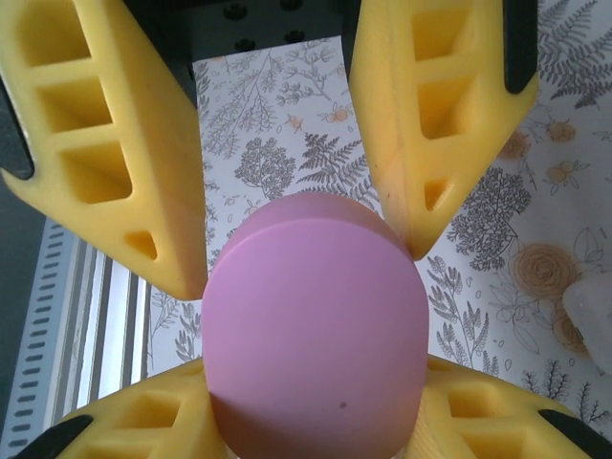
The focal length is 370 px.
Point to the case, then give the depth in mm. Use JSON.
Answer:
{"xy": [316, 325], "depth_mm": 62}

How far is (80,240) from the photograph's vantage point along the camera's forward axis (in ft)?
1.21

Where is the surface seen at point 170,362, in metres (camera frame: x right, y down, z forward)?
(-0.110, 0.107, 0.296)

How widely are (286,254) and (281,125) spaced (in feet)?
1.05

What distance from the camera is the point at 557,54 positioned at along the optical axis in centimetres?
31.8

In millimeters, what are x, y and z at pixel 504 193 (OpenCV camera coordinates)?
(149, -27, 282)

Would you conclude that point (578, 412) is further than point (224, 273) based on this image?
Yes

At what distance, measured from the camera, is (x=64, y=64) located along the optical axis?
0.06 meters

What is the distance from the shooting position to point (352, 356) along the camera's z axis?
0.210 feet

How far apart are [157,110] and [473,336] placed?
0.24 metres

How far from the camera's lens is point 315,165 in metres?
0.34

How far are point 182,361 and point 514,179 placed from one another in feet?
0.97

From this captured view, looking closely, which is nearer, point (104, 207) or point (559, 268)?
point (104, 207)

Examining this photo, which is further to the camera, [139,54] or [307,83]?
[307,83]

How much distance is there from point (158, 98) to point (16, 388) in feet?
1.22

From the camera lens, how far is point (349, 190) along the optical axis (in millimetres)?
316

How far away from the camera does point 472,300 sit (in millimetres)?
258

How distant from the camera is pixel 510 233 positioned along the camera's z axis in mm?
270
